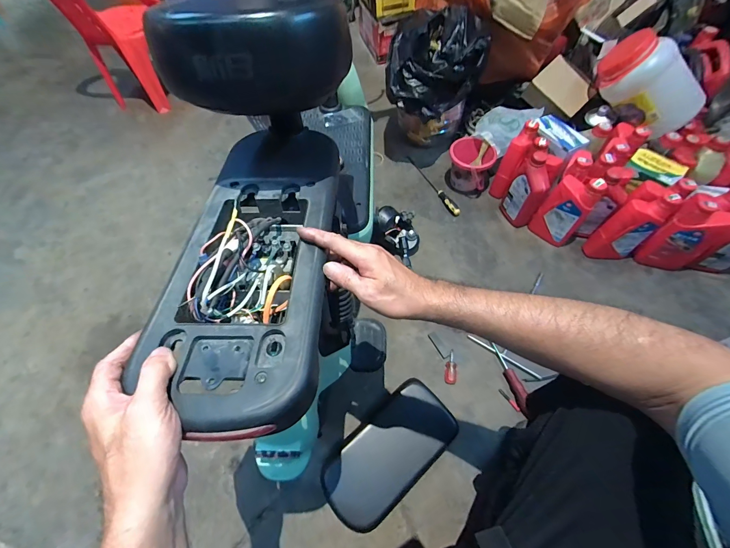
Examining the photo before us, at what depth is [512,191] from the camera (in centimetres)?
102.5

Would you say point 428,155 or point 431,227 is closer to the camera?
point 431,227

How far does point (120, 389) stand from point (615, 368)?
1.396 ft

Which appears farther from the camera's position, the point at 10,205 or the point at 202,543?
the point at 10,205

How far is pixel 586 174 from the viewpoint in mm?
916

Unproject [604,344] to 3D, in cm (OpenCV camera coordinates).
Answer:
(21.0, 6.1, 27.7)

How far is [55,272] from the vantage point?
40.86 inches

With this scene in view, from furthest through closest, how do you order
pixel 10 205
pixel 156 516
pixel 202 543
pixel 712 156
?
pixel 10 205 → pixel 712 156 → pixel 202 543 → pixel 156 516

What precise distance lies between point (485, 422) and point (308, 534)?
0.454 meters

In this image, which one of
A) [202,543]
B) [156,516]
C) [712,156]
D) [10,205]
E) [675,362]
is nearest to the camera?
[156,516]

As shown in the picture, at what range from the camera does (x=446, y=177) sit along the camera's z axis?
1.211 meters

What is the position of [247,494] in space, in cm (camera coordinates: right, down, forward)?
(-25.5, 47.7, 68.6)

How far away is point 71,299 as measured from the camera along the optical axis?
0.971m

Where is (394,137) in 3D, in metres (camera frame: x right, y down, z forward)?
(0.127, -0.582, 1.343)

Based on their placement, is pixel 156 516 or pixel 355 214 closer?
pixel 156 516

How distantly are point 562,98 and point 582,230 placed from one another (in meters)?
0.506

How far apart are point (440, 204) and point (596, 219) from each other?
1.564 feet

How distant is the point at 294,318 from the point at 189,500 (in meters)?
0.659

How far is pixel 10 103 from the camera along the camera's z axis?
1.651 metres

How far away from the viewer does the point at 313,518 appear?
655 millimetres

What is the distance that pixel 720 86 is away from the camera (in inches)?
49.51

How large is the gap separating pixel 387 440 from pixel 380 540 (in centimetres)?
18.6

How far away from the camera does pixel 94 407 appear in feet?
0.800
